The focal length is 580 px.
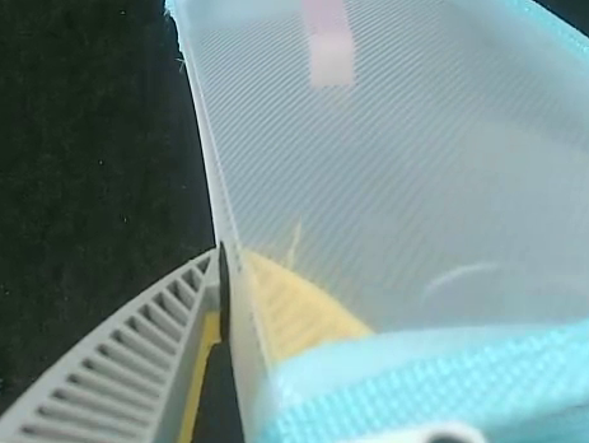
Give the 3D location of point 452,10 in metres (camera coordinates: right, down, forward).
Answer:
(0.062, -0.082, 0.223)

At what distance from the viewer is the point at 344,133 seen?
7.86 inches

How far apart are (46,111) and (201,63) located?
63mm

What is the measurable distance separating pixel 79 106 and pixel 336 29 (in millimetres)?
103

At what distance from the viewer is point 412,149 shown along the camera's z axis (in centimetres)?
19.8

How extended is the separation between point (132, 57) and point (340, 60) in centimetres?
8.1

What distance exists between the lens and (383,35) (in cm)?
21.8

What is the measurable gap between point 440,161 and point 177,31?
11.2cm

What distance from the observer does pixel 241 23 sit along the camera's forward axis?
0.217 m

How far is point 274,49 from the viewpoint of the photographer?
0.213 meters

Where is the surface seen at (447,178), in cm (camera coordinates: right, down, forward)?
(5.1, -1.4, 19.3)

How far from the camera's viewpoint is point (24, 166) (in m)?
0.218

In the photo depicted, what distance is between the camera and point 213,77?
8.20 inches

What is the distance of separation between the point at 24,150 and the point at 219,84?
7.9cm

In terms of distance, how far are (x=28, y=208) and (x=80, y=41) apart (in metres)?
0.067

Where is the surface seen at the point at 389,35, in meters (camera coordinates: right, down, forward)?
(0.037, -0.071, 0.218)

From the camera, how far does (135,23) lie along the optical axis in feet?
0.731

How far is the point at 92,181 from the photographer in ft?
0.722
